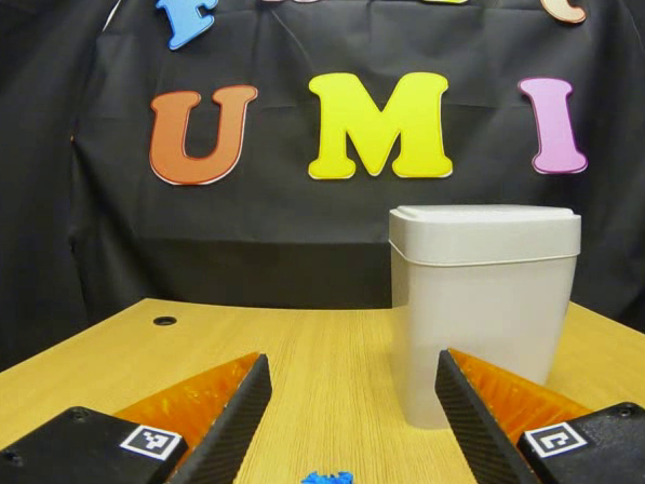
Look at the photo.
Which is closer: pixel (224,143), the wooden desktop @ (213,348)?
Closer: the wooden desktop @ (213,348)
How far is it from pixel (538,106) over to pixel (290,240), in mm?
Roughly 699 millimeters in a straight line.
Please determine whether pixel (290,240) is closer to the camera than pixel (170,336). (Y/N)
N.
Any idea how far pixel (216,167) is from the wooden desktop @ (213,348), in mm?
It comes to 446 millimeters.
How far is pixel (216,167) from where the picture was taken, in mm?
Close to 745 millimeters.
